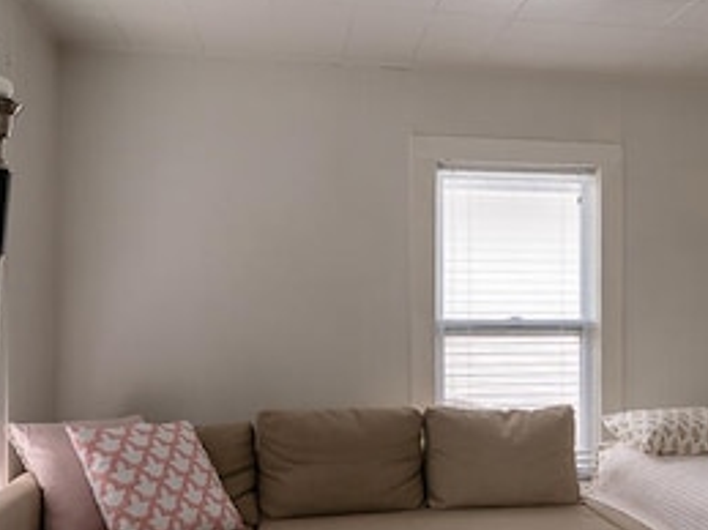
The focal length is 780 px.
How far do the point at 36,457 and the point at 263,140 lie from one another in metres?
1.74

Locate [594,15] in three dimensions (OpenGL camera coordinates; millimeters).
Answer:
(997, 1010, -3247)

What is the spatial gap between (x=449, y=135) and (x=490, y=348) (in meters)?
1.07

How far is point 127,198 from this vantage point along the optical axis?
3.71m

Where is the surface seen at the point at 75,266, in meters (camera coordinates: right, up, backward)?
(-1.23, -0.03, -3.65)

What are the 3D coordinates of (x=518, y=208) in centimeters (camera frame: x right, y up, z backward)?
(84, 27, -394)

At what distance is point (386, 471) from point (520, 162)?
1.68 m

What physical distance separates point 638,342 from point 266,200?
1.98m

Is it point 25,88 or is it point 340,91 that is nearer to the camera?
point 25,88

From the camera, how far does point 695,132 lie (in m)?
4.02

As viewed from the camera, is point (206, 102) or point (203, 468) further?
point (206, 102)

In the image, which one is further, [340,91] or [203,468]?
[340,91]

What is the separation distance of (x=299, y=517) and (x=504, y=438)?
3.13ft

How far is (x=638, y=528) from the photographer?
2.88 meters

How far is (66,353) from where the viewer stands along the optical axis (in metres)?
3.60

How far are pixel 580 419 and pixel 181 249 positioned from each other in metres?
2.13

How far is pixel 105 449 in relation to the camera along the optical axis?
111 inches

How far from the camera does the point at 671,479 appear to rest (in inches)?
118

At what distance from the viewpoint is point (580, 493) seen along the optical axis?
11.3 feet

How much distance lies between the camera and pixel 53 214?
11.8 ft

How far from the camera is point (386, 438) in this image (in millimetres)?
3329
